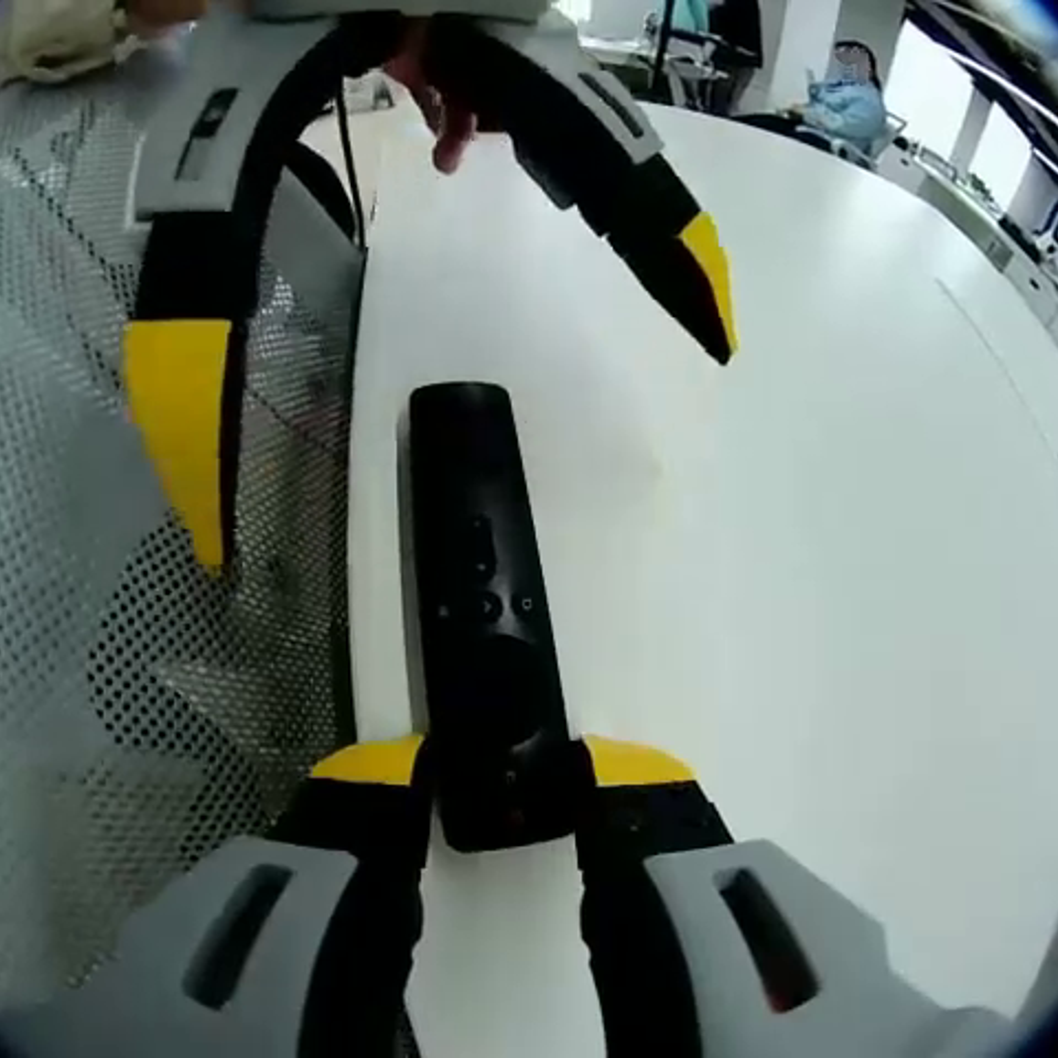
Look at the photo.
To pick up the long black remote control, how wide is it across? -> 38 millimetres
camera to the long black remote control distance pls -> 116 millimetres
